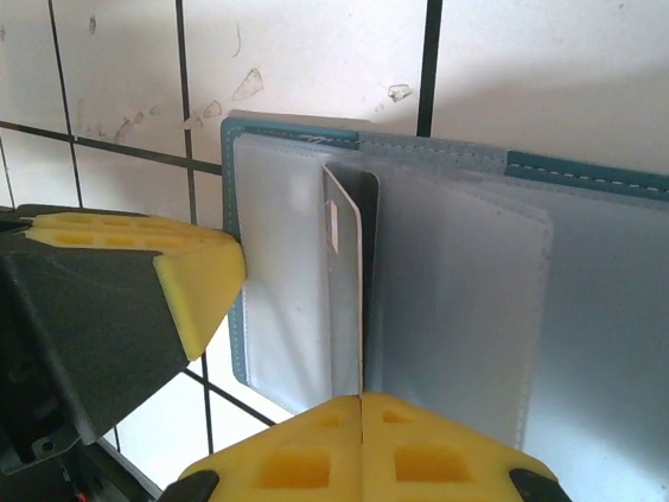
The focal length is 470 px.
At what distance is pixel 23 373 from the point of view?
12.7cm

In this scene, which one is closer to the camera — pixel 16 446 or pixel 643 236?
pixel 643 236

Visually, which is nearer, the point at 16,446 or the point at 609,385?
the point at 609,385

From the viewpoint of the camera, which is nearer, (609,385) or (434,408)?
(609,385)

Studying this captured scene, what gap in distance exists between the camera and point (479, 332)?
0.367 feet

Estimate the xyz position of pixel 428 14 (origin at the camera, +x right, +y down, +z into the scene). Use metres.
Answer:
(0.022, -0.056, 0.109)

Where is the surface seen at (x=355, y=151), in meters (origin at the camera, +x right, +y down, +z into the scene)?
(0.006, -0.027, 0.129)

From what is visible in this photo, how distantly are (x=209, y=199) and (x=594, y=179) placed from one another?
0.438 ft

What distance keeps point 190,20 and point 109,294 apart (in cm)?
9.9

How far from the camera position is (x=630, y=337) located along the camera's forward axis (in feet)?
0.31

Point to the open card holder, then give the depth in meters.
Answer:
(636,315), 0.092 meters

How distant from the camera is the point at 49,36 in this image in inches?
8.99

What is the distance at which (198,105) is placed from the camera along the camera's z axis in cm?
17.1

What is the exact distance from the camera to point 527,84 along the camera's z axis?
3.92 inches

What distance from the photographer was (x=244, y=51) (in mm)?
150

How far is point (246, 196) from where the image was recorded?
6.35 inches

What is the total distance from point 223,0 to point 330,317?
0.349 ft

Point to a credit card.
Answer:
(346, 279)

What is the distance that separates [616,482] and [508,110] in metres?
0.09

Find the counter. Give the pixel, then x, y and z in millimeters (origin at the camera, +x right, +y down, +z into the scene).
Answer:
(541,53), at (44, -41, 96)
